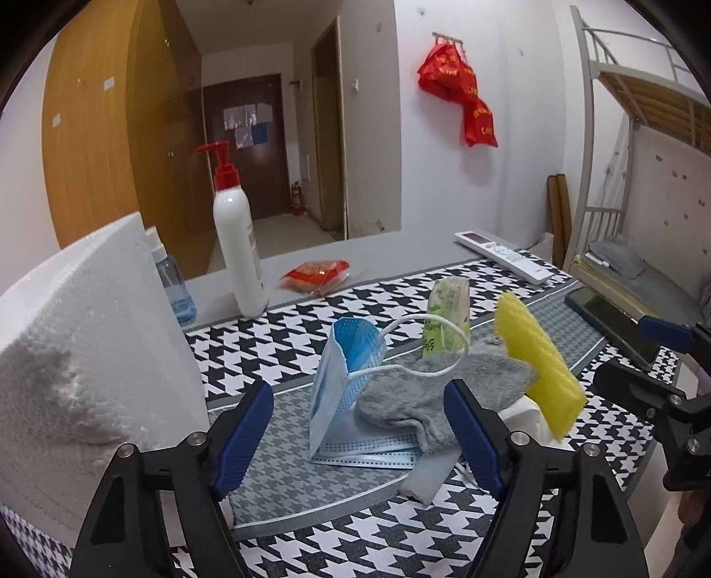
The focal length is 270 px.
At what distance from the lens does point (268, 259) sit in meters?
0.442

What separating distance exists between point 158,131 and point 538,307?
1.962 metres

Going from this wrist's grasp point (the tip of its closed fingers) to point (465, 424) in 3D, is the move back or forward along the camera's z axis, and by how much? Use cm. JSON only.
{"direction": "back", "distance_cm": 4.6}

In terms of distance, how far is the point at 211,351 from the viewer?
25.8 centimetres

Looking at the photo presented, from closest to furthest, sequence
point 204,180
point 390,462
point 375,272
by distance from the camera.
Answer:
point 390,462
point 375,272
point 204,180

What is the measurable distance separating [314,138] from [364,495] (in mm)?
2895

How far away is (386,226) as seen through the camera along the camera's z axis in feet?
4.977

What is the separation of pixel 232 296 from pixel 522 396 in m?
0.352

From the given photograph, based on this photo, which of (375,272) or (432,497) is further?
(375,272)

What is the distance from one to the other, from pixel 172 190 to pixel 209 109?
2.106 m

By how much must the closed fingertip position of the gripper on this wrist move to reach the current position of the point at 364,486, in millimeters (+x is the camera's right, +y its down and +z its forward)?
(4, 78, 18)

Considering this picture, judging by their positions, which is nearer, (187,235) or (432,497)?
(432,497)

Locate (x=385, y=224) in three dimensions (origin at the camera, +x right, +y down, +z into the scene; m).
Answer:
(0.159, -0.489, 1.523)

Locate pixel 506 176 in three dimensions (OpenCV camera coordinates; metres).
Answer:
(0.952, -0.850, 1.415)

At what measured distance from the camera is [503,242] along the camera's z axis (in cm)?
47.1

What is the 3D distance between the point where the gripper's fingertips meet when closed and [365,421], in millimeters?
76

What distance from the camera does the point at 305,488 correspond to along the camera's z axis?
14.8 centimetres

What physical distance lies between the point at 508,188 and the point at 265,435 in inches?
74.03

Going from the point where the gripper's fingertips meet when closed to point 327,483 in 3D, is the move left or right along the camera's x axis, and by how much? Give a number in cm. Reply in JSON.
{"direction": "left", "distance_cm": 1.9}

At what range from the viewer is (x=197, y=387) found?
195mm

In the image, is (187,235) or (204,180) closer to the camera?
(187,235)

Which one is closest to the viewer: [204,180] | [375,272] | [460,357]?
[460,357]

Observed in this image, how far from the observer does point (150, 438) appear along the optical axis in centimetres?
8.2

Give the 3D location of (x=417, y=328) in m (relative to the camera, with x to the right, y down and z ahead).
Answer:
(0.061, 0.020, 0.276)

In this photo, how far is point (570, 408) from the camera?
0.392ft

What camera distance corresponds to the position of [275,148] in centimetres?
303.5

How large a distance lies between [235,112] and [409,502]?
3908mm
